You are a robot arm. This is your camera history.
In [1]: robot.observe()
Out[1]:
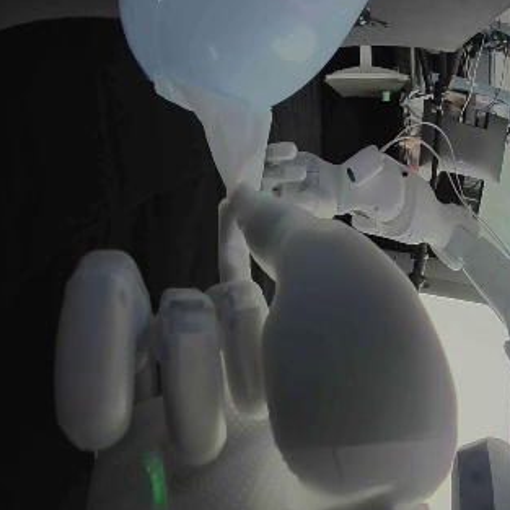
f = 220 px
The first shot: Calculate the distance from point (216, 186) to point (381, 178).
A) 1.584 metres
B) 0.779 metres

B

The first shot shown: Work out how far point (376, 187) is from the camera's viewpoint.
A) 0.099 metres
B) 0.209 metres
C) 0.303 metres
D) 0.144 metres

C

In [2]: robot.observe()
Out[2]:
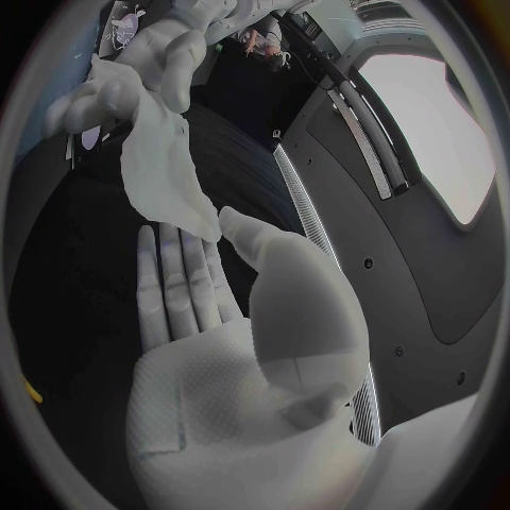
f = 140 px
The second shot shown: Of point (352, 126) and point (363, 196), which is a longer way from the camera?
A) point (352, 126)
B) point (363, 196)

B

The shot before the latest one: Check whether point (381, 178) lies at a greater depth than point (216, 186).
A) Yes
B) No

B

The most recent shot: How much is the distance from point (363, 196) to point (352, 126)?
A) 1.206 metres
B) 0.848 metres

A

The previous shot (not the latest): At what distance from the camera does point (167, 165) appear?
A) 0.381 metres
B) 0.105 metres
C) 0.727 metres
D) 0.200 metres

C

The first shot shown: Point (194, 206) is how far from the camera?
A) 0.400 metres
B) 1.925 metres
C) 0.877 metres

C

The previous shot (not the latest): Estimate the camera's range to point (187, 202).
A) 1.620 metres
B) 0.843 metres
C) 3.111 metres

B

